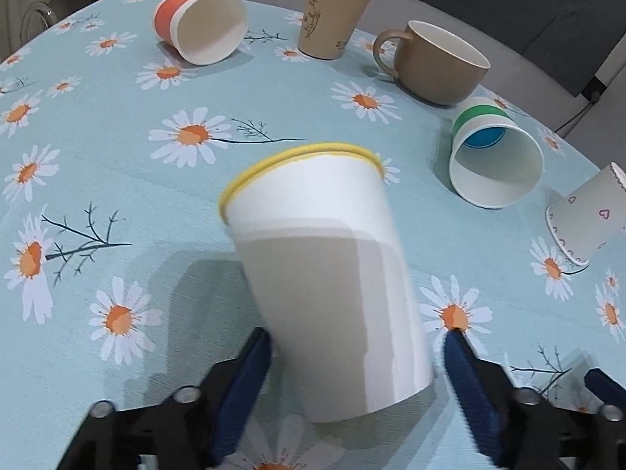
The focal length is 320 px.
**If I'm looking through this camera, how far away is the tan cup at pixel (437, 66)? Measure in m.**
Around 0.258m.

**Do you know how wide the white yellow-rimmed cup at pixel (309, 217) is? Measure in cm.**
Maybe 5.5cm.

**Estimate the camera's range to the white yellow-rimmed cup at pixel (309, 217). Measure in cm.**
Roughly 9.8cm from the viewpoint.

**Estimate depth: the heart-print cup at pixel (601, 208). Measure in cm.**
Roughly 21.8cm.

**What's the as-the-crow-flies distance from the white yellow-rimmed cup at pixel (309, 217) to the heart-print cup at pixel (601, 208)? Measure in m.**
~0.264m

